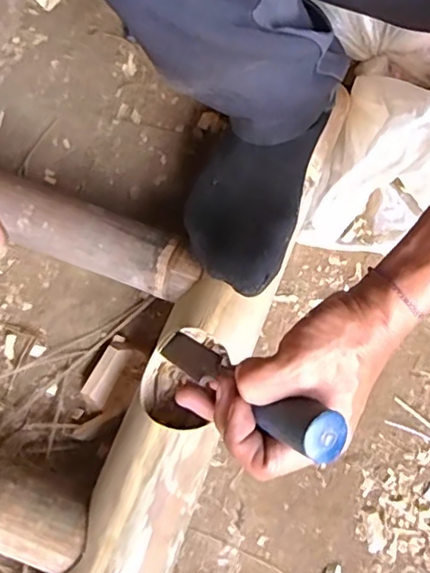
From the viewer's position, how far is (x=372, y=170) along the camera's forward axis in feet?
1.52

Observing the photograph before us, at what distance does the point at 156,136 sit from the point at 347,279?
24.1 cm

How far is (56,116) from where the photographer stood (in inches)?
23.80

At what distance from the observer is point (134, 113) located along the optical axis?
59.9cm

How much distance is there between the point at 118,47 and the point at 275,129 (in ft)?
0.91

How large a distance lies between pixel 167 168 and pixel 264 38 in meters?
0.27

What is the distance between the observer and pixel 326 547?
0.49m

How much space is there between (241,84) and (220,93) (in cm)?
1.9

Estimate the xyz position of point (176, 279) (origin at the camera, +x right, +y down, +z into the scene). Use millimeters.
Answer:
(-30, -8, 486)

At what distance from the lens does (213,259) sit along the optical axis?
1.489 ft

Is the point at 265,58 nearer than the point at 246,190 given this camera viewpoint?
Yes

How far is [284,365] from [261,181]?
0.19 m

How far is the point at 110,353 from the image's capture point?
532 millimetres

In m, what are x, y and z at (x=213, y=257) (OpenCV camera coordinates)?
(0.001, -0.024, 0.454)

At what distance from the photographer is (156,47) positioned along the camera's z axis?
0.954ft

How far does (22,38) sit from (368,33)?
0.36 m

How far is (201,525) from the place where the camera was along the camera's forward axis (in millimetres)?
503

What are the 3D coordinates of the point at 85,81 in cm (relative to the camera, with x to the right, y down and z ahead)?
(-13.2, -21.6, 61.3)

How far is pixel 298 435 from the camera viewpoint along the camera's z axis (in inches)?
11.99
